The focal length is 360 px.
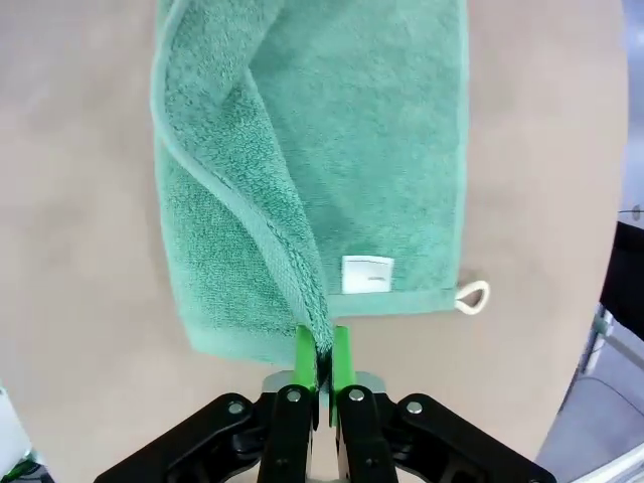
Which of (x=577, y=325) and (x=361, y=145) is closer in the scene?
(x=361, y=145)

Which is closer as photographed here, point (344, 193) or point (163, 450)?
point (163, 450)

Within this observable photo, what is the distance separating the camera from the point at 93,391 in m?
0.26

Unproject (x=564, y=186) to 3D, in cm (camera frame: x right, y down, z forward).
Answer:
(19.0, -5.0, 24.3)

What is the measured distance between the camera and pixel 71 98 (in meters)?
0.19

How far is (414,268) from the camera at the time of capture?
0.809ft

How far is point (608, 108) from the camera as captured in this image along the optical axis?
228mm

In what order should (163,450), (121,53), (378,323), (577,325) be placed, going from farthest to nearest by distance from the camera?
1. (577,325)
2. (378,323)
3. (121,53)
4. (163,450)

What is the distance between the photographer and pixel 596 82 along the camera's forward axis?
220mm

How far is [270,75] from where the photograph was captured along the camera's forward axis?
0.658 ft

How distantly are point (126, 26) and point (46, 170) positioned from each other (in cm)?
11.3

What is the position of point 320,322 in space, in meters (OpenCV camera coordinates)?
(-0.001, 0.028, 0.138)

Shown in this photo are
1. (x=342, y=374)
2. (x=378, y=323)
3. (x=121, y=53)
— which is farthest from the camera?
(x=378, y=323)

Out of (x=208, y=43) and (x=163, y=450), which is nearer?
(x=163, y=450)

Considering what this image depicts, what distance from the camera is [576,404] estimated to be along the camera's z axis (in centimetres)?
146.1

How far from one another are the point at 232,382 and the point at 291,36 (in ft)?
0.80

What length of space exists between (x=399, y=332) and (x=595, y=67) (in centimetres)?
27.8

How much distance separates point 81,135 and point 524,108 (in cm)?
30.9

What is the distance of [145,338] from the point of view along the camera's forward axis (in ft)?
0.80

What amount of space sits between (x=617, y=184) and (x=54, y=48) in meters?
0.47

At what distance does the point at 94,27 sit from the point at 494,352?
0.40m

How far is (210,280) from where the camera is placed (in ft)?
0.67

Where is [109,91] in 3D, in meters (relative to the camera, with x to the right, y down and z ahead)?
(-0.139, -0.103, 0.192)
